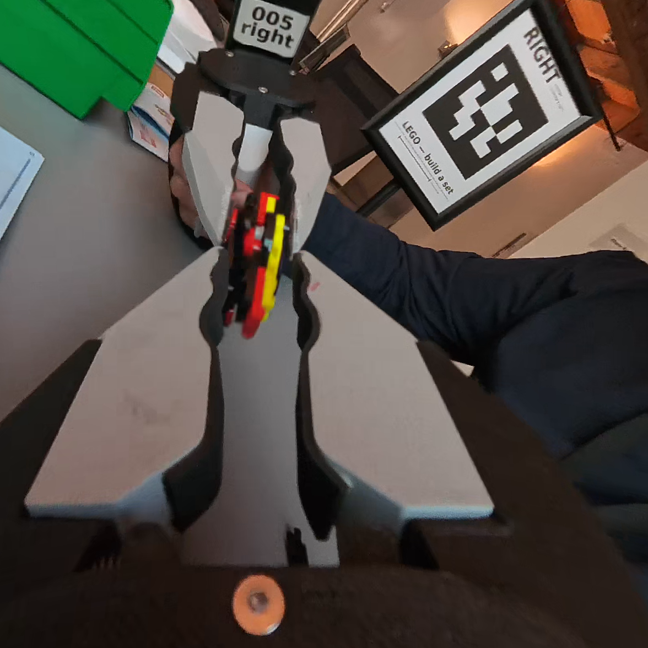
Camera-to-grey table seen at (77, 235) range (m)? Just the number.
0.208
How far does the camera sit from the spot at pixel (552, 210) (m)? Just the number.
4.674
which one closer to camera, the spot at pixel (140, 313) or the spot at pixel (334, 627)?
spot at pixel (334, 627)
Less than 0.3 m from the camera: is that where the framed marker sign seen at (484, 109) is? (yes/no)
No.
